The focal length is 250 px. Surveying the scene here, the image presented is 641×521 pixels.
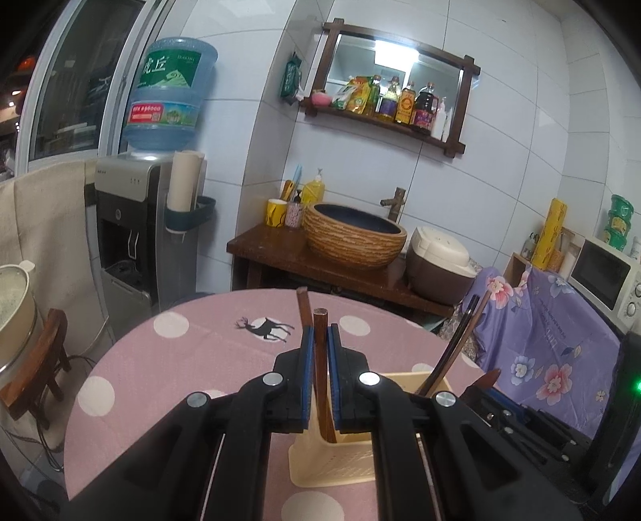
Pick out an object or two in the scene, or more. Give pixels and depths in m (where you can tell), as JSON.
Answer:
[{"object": "water dispenser", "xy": [136, 225]}, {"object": "caddy", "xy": [333, 465], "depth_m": 0.162}]

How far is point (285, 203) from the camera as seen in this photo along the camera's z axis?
1024 mm

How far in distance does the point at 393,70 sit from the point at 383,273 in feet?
3.135

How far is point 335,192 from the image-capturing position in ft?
3.641

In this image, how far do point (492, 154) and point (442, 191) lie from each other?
1.163 ft

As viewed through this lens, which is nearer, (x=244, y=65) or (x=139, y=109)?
(x=139, y=109)

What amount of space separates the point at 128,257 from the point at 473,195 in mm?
1478

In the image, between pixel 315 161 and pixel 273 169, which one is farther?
pixel 315 161

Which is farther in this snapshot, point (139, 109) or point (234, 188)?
point (234, 188)

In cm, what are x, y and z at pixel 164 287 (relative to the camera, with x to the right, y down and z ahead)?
(-54.5, 6.6, 73.3)

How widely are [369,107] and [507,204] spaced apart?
83.7 cm

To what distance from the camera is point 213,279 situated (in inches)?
36.57

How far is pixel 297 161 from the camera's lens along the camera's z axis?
42.60 inches

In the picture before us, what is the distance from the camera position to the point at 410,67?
808 millimetres

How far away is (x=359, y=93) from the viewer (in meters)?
0.841

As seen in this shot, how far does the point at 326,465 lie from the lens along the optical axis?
0.161 metres

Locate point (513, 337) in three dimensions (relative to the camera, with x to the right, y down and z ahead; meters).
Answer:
(0.724, 0.256, 0.684)

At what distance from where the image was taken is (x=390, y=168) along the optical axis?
3.365 ft
